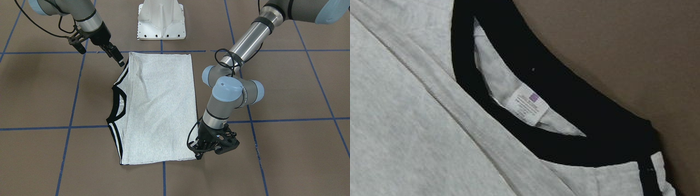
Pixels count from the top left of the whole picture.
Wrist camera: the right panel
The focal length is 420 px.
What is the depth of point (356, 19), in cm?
33.0
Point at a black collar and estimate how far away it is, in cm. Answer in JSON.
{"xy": [554, 134], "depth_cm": 28.9}
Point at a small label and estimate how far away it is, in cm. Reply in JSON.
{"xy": [529, 101], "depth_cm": 29.2}
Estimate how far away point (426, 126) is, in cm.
31.8
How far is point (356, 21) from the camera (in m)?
0.330
